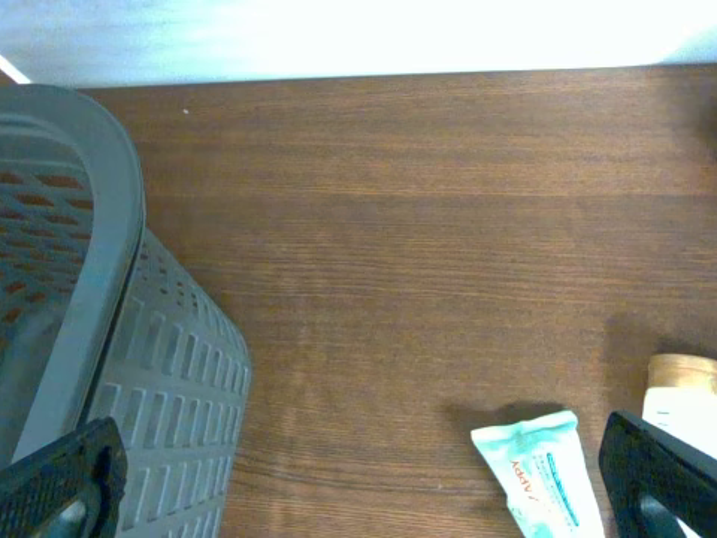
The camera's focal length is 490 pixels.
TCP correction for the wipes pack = 124 millimetres to the right; 208 millimetres down
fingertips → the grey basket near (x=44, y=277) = 445 millimetres
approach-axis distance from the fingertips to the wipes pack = 192 millimetres
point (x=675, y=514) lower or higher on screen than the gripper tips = lower
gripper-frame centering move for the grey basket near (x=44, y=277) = 290 millimetres to the left; 124 millimetres down
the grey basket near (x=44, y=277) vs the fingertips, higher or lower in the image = higher
